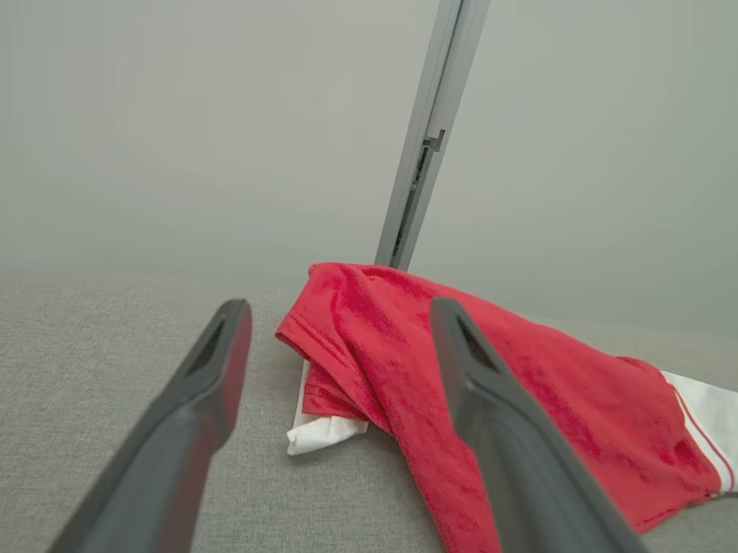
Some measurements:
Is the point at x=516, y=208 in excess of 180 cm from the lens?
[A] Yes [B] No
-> [B] No
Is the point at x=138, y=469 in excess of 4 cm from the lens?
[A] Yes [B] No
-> [A] Yes
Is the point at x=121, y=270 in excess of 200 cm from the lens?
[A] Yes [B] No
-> [B] No
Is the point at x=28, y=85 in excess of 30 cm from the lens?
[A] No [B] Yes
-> [B] Yes
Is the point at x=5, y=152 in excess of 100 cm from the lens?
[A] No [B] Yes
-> [A] No
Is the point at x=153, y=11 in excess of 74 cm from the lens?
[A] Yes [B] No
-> [B] No
